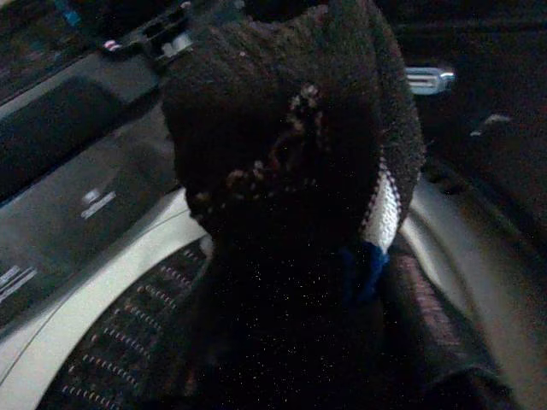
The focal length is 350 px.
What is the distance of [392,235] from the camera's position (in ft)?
0.22

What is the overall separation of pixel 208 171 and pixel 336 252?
0.03 metres

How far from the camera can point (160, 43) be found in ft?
0.91

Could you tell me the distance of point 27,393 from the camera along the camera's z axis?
318 mm

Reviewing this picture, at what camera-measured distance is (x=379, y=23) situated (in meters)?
0.06

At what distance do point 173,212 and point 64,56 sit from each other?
7.11 inches

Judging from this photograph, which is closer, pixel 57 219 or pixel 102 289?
pixel 57 219

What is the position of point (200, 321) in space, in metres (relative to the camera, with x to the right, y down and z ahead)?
(-0.015, 0.022, 0.067)

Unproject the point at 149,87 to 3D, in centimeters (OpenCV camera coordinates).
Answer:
(-10.7, -9.8, 29.1)

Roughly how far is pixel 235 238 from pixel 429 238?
20.2 centimetres

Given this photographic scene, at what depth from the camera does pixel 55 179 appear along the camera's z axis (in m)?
0.28

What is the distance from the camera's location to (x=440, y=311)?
0.199 feet

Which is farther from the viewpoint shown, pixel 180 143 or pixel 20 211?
pixel 20 211

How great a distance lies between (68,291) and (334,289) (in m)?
0.34

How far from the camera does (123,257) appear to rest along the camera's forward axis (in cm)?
36.3

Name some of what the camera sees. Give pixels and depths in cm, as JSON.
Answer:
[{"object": "dark knitted garment", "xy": [291, 171], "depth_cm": 5.9}]

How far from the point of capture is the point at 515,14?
0.566 feet
